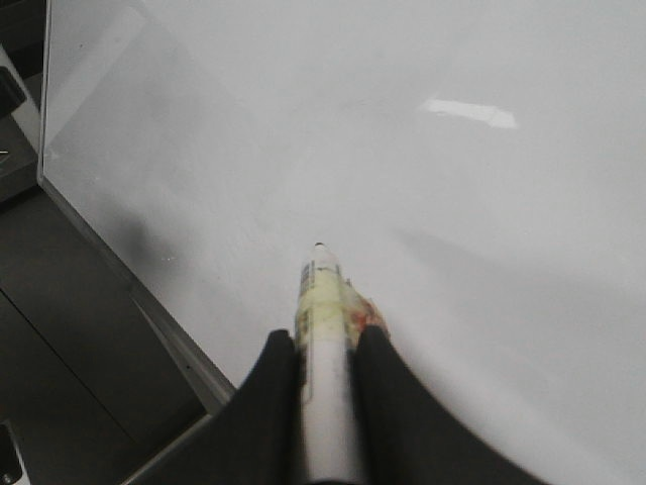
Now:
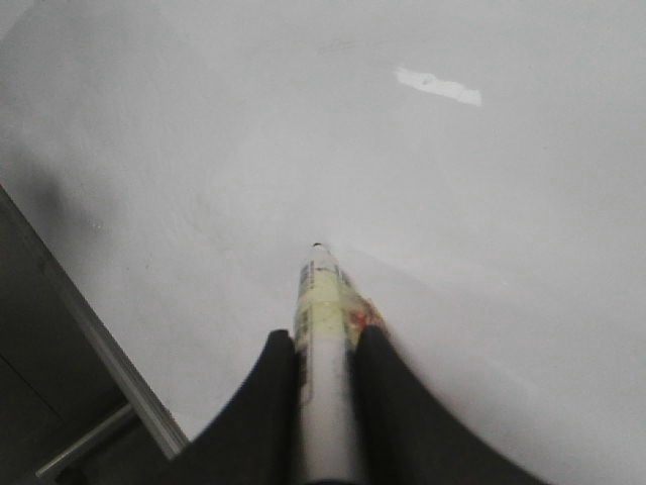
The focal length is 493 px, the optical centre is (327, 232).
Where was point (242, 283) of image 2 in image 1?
[291, 283]
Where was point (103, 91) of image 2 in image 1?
[177, 145]
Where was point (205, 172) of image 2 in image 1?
[260, 201]
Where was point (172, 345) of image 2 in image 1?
[239, 338]
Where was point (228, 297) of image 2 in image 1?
[281, 295]
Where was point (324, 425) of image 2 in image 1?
moved
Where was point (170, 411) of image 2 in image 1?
hidden
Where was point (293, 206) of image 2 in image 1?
[325, 221]
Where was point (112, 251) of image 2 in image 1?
[189, 269]
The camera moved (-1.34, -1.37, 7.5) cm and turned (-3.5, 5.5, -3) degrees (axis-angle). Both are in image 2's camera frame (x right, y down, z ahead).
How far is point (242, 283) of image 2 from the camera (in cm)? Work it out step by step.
Same point in image 1: (291, 283)
Lens distortion: small
Without the rotation = (291, 283) rotated by (3.5, -5.5, 3) degrees = (241, 250)
Shift in y = 250 - 283 = -33 px
Pixels from centre = 250 - 232 = 18 px
Depth = (focal length * move down - pixels from centre * move ahead) / shift = (493 * (-1.37) - 18 * 7.5) / (-33) = (-675.41 - 135) / (-33) = -810.41 / (-33) = 24.6 cm
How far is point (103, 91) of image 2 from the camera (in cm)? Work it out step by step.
Same point in image 1: (177, 145)
Lens distortion: small
Without the rotation = (177, 145) rotated by (3.5, -5.5, 3) degrees = (127, 101)
Shift in x = 127 - 103 = 24 px
Pixels from centre = 127 - 327 = -200 px
Depth = (focal length * move right - pixels from centre * move ahead) / shift = (493 * (-1.34) - (-200) * 7.5) / 24 = (-660.62 - (-1500)) / 24 = 839.38 / 24 = 35.0 cm
